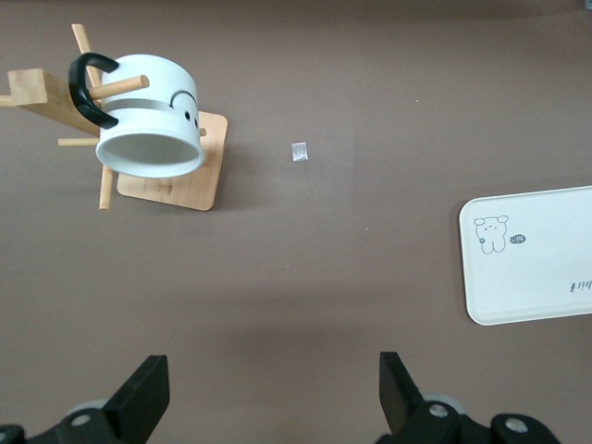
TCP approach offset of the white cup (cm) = 14.5
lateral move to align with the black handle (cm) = 15.8 to the left
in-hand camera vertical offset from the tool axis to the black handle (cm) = 14.6 up
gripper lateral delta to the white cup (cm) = 11.5 to the left
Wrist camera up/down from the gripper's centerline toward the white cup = up
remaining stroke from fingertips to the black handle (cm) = 12.9
